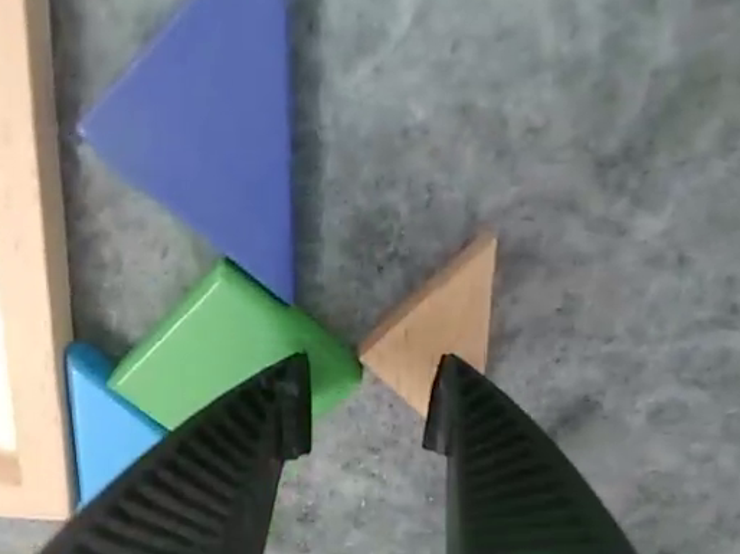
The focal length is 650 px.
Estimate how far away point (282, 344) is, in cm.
12.1
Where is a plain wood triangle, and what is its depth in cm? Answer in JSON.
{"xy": [436, 331], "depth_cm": 12.1}
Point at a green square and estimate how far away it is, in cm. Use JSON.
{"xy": [226, 340], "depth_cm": 12.1}
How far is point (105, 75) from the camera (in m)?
0.113
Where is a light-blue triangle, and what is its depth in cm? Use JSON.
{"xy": [102, 416], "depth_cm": 12.8}
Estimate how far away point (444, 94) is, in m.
0.113
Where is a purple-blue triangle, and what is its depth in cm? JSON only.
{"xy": [215, 121], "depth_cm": 10.7}
